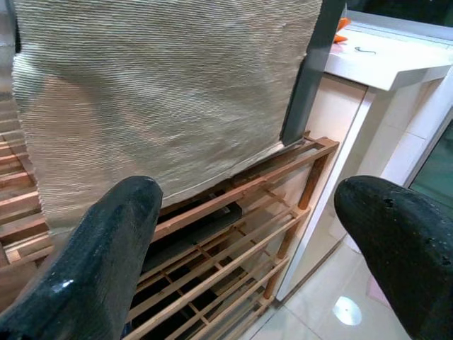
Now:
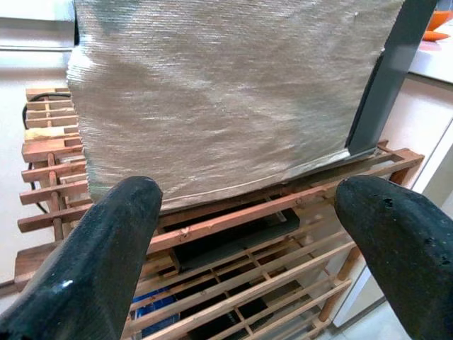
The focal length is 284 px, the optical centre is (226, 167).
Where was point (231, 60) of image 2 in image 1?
[183, 68]
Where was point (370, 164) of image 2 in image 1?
[298, 153]
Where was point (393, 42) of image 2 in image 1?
[312, 47]
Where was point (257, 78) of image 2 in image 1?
[207, 83]
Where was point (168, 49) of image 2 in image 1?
[123, 59]
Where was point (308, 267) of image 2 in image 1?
[253, 252]
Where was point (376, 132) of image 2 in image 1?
[302, 124]
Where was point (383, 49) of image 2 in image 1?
[305, 54]
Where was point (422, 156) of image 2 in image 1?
[337, 143]
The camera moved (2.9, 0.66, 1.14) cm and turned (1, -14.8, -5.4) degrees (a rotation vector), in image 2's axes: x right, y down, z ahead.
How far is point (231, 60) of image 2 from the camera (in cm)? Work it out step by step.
Match in image 1: (183, 68)
Lens distortion: small
With the camera's turn undone = (183, 68) rotated by (-1, 14.8, 5.4) degrees = (266, 74)
Shift in x = 266 − 231 = 35 px
Pixels from centre = 266 − 226 = 40 px
Depth = (focal length × move right − pixels from centre × move ahead) ÷ shift = (284 × 2.9 − 40 × 1.14) ÷ 35 = (823.6 − 45.6) ÷ 35 = 778 ÷ 35 = 22.2 cm
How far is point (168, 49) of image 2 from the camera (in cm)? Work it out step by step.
Match in image 1: (123, 59)
Lens distortion: small
With the camera's turn undone = (123, 59) rotated by (-1, 14.8, 5.4) degrees = (210, 65)
Shift in x = 210 − 168 = 42 px
Pixels from centre = 210 − 226 = -16 px
Depth = (focal length × move right − pixels from centre × move ahead) ÷ shift = (284 × 2.9 − (-16) × 1.14) ÷ 42 = (823.6 − (-18.24)) ÷ 42 = 841.84 ÷ 42 = 20.0 cm
